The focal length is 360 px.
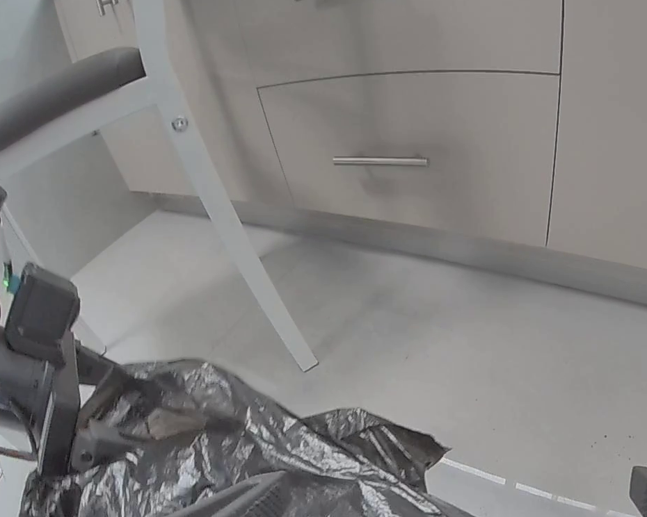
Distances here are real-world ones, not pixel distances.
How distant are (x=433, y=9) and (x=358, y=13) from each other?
98mm

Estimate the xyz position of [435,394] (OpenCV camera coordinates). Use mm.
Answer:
(135, 172, 420)

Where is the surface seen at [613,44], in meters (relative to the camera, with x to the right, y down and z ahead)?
(0.246, -0.213, 0.236)

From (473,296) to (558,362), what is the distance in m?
0.178

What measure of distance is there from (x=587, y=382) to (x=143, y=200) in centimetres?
135.1

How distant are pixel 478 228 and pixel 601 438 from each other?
317 mm

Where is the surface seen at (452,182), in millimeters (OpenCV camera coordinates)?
(164, -103, 450)

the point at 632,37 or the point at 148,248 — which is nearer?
the point at 632,37

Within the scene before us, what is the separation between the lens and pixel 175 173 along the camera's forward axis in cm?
91.5

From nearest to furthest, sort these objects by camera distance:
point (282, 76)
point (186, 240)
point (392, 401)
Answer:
point (392, 401)
point (282, 76)
point (186, 240)

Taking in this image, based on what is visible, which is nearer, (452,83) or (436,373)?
(452,83)

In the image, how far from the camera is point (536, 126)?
1.094ft

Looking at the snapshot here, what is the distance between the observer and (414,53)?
15.02 inches

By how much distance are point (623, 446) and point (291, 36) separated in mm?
667

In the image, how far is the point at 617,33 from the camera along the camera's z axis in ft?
0.747

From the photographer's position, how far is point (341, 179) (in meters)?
0.579

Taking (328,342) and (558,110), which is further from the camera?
(328,342)

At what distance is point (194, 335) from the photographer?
678mm

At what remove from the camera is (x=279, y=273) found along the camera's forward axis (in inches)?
29.43

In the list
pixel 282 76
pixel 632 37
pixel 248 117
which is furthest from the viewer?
pixel 248 117

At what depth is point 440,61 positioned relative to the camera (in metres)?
0.367

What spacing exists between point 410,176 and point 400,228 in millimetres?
176

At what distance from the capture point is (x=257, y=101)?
1.944 ft
